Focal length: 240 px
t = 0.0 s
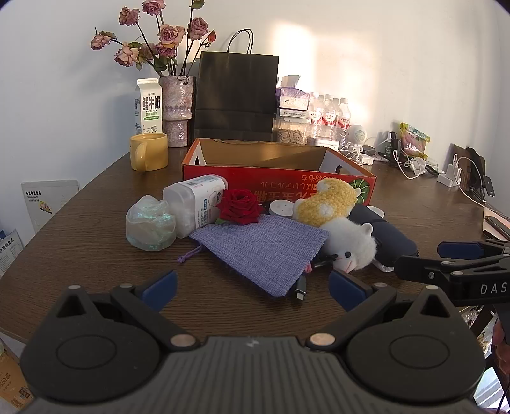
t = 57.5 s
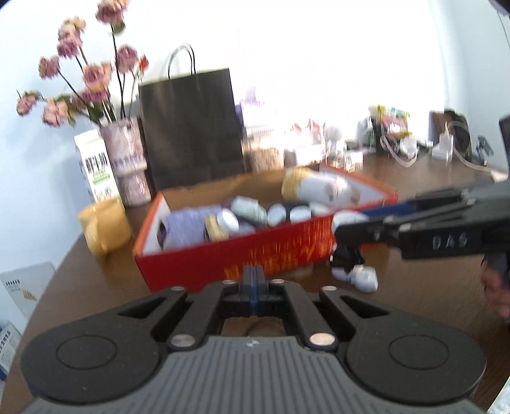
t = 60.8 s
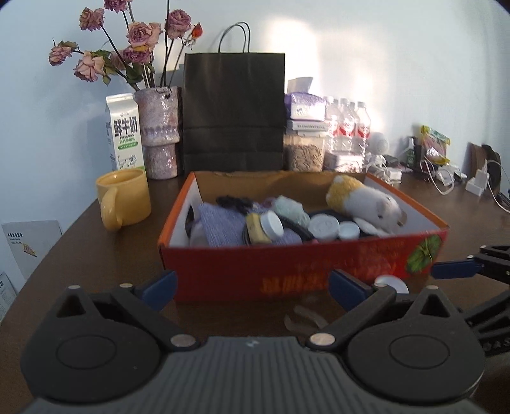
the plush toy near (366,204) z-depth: 11.8 inches
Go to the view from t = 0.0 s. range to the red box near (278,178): 14.1 inches
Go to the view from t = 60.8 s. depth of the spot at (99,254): 11.2 inches
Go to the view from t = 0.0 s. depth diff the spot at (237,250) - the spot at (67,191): -23.0 inches
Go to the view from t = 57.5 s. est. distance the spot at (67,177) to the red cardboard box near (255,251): 28.7 inches
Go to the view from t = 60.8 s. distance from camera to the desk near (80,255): 11.0 inches
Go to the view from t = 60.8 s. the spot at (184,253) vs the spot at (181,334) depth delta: 5.0 inches
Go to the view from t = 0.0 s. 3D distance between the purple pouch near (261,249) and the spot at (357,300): 6.0 inches
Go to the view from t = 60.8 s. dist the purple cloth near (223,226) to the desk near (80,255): 9.0 inches
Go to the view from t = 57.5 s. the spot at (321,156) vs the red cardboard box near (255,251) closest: the red cardboard box near (255,251)
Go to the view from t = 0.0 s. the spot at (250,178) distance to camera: 14.0 inches
